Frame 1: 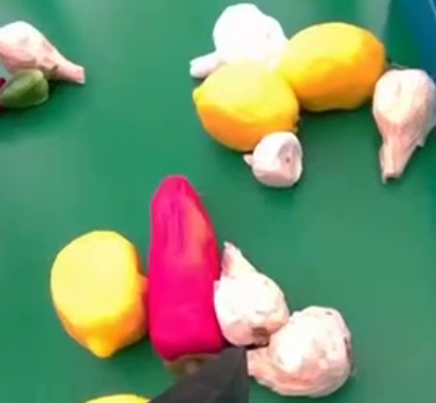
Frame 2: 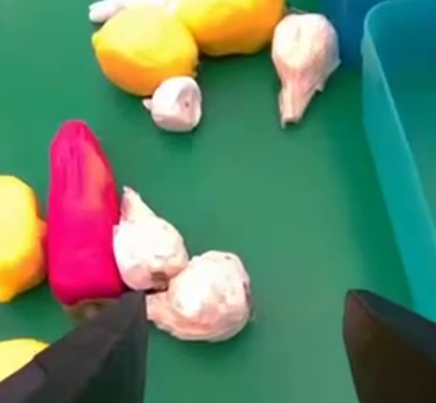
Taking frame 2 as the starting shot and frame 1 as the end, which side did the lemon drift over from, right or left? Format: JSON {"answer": "left"}
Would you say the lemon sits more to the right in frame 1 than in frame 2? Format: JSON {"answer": "yes"}
